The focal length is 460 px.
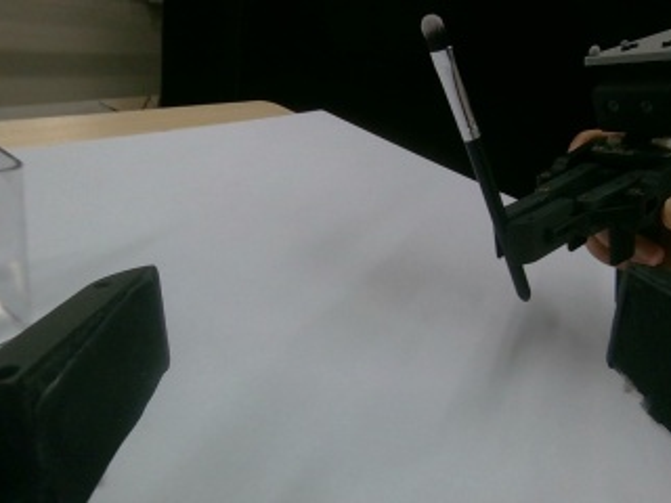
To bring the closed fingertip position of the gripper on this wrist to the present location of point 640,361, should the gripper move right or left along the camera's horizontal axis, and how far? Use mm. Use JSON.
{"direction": "right", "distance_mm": 43}

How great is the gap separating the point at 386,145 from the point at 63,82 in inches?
54.76

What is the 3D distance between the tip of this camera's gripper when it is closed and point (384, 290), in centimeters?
21.8

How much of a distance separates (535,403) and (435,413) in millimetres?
74

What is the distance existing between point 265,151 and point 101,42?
1445mm

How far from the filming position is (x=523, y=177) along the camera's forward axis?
107.0 centimetres

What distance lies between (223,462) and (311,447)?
0.039m

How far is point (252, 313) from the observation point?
271mm

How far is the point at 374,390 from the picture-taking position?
245 mm

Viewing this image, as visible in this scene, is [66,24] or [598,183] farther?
[66,24]

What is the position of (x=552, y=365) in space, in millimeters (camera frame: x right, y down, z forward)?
(149, 79, 309)

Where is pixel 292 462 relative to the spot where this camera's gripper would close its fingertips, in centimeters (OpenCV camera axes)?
(-3.0, 8.4, 8.4)

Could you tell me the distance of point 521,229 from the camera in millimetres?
218

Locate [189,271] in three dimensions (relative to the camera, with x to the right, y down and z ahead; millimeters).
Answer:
(-91, 13, 287)

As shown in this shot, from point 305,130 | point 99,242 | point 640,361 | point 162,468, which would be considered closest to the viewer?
point 640,361

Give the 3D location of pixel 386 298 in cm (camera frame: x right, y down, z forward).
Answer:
(3.6, 3.3, 32.1)

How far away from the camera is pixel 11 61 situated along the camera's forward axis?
1356 millimetres

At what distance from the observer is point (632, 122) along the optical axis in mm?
252

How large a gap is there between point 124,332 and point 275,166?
40.5cm

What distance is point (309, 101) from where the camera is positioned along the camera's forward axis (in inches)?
54.35

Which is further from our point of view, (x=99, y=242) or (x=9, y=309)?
(x=99, y=242)

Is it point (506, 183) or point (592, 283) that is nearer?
point (592, 283)

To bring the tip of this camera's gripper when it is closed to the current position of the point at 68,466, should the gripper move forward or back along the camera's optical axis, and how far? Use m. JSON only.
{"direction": "back", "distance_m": 0.055}

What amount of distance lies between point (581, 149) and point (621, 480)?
191 mm

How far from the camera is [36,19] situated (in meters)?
1.362

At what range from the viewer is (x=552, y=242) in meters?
0.226

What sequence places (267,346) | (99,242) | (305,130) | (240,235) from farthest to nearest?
(305,130)
(240,235)
(99,242)
(267,346)
